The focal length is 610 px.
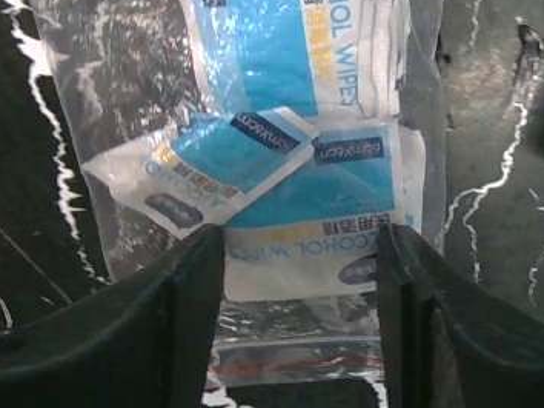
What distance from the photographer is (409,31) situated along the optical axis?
0.422ft

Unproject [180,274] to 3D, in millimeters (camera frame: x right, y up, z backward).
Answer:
(-16, -13, -112)

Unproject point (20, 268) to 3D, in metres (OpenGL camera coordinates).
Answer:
(-0.067, -0.017, -0.169)

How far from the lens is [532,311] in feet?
0.53

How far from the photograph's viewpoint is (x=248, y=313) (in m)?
0.17

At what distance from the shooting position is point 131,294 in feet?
0.33

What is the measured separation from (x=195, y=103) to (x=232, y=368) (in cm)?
7.9

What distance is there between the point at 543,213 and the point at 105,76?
11.1cm

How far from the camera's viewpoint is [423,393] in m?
0.09

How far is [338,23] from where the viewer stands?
0.413 ft

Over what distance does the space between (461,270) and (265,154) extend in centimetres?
6.1

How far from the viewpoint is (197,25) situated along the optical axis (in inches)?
5.19

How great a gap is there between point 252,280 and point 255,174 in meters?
0.03

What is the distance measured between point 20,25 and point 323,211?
0.08 m

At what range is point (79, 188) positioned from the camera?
0.16 meters

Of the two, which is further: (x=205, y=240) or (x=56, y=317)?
(x=205, y=240)

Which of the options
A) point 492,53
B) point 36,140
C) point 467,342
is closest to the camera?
point 467,342

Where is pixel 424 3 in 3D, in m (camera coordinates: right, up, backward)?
(0.033, 0.044, -0.127)

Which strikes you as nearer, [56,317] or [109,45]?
[56,317]

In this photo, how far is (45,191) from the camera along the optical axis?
15.8 cm

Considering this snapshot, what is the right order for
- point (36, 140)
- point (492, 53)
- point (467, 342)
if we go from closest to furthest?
point (467, 342)
point (492, 53)
point (36, 140)

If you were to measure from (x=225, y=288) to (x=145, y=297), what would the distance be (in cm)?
6.3

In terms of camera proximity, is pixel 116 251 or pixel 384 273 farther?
pixel 116 251
